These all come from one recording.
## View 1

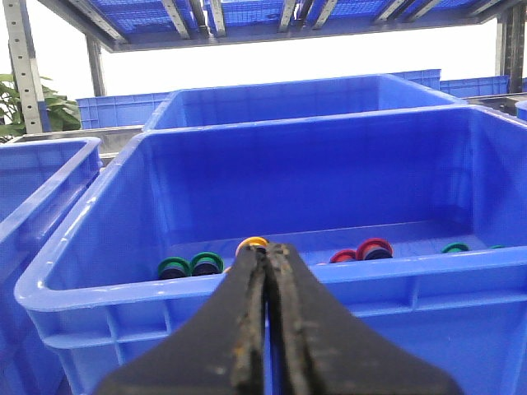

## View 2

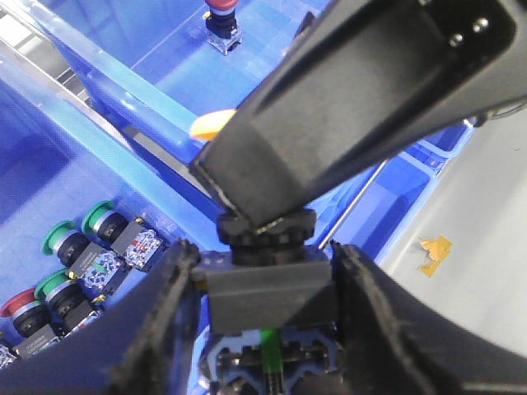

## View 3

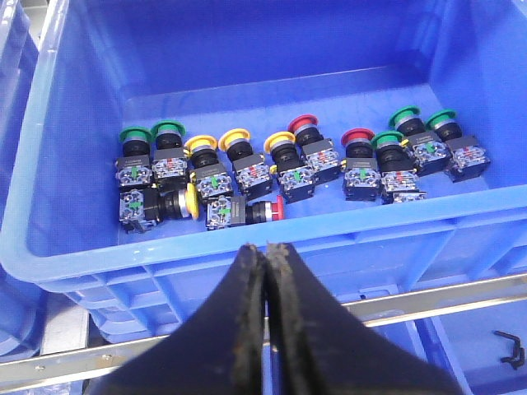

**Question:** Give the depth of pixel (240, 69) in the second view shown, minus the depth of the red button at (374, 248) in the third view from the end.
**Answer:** 7.6 centimeters.

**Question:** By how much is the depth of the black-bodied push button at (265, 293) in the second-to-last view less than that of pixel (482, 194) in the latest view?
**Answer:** 15.2 centimeters.

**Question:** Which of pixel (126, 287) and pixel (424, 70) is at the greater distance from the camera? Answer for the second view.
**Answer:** Pixel (126, 287).

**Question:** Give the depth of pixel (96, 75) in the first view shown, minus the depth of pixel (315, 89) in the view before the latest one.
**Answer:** 196.8 centimeters.

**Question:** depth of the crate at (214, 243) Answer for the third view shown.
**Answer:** ~23.8 centimeters.

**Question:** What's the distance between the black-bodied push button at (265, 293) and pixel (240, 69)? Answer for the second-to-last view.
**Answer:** ~42.5 centimeters.

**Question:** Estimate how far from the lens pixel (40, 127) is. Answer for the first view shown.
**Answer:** ~136.3 centimeters.

